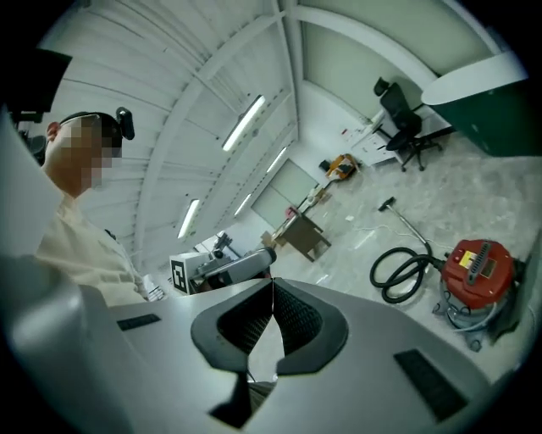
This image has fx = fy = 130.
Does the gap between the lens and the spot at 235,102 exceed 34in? yes
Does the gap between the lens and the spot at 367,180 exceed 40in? yes
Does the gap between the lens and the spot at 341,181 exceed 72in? yes
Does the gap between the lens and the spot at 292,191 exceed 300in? no
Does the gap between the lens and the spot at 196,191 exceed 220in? no
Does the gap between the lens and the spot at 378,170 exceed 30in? yes
